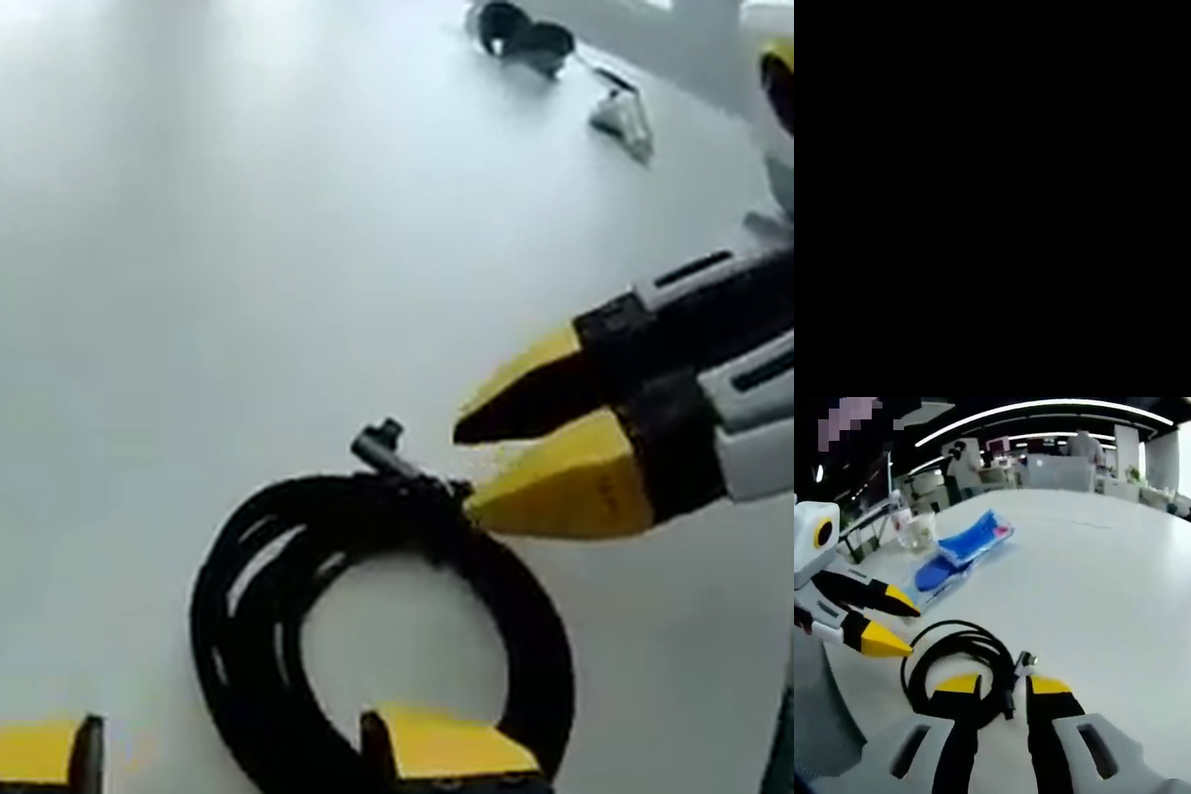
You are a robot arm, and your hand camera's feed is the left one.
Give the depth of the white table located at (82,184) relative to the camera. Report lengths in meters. Approximately 0.326 m.
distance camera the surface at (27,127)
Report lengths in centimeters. Approximately 37.5 cm.
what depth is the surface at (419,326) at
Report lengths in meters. Approximately 0.299 m.
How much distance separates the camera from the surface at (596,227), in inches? Approximately 18.2 in.
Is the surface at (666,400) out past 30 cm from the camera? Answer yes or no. No.
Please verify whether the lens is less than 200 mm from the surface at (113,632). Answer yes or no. Yes.
